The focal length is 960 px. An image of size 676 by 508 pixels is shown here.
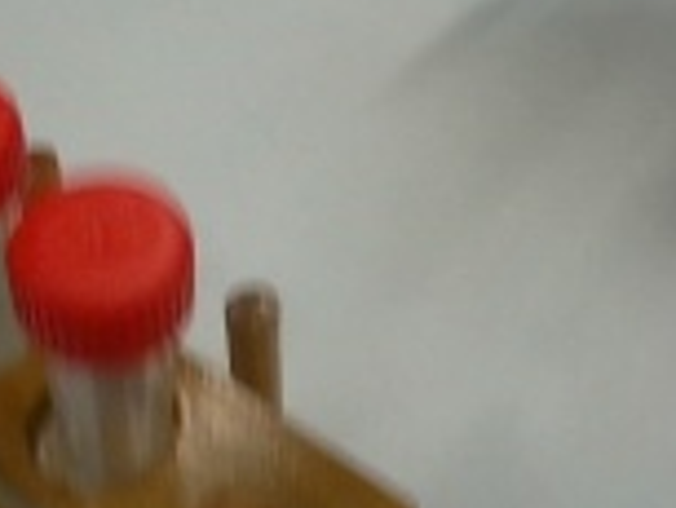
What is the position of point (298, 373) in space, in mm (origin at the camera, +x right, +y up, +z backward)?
(-11, -31, -254)

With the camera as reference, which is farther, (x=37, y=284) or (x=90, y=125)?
(x=90, y=125)

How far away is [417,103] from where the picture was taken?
1.073 ft

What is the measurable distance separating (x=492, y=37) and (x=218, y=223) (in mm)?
132

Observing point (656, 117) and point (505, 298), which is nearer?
point (505, 298)

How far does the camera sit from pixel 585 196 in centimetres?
30.0

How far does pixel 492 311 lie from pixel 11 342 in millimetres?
155

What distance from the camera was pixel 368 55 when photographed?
34.3 centimetres

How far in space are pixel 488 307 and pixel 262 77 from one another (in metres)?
0.120

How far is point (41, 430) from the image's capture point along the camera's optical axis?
143 mm

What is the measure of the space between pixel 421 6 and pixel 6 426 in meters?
0.264

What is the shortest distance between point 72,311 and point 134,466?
36 millimetres

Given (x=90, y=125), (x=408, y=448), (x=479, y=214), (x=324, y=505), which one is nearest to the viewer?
(x=324, y=505)

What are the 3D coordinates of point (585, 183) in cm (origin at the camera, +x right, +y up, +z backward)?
(7.6, 2.2, -30.4)

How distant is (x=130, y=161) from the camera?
0.304m

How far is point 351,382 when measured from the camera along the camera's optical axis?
9.94 inches

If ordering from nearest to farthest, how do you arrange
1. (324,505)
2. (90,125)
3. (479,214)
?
(324,505)
(479,214)
(90,125)

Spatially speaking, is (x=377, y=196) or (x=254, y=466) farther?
(x=377, y=196)

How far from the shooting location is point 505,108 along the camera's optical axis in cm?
32.6

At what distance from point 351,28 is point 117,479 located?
25.0 cm

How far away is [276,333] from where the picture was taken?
17.7 cm

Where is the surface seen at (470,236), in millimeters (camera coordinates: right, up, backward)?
(39, 5, -287)

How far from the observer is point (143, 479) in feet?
0.450
